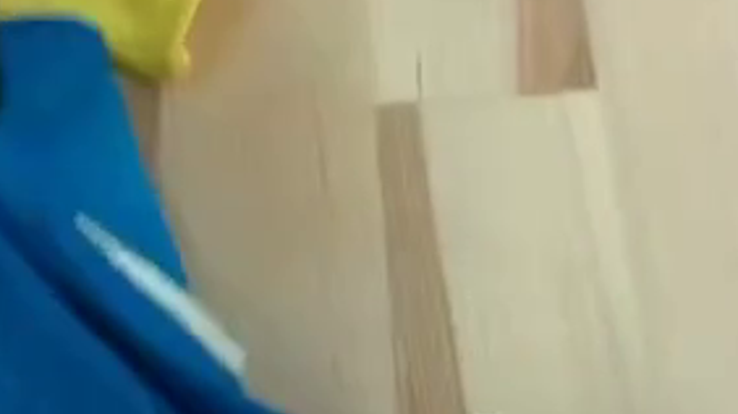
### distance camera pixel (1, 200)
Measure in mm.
157 mm

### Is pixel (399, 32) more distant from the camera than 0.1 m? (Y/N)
Y

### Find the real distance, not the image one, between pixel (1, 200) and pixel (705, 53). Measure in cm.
14.3 cm

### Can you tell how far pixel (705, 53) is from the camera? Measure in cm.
18.7 cm

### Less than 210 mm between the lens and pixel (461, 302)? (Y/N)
Y

